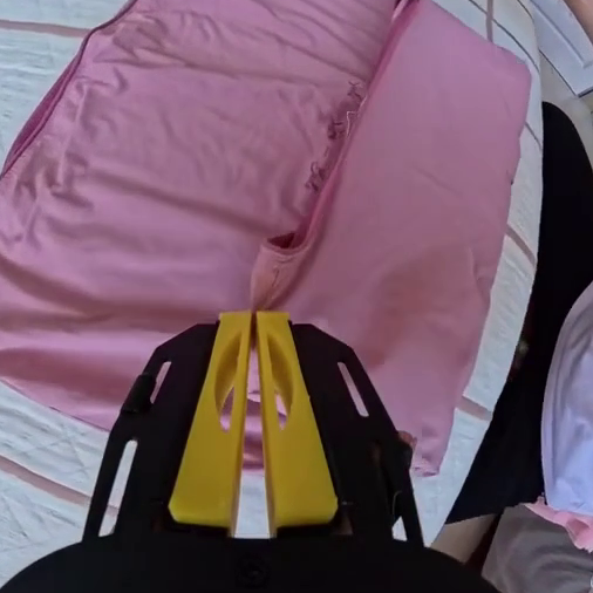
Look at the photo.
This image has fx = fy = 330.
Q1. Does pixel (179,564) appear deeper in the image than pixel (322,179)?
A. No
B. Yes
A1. A

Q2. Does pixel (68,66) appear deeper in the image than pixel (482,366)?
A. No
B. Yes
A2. A

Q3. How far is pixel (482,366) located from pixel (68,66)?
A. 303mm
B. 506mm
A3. B

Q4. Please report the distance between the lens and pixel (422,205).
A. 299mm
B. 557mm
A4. A

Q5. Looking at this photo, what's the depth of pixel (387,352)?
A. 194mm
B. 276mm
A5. B

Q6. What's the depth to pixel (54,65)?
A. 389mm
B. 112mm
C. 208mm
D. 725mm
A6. C

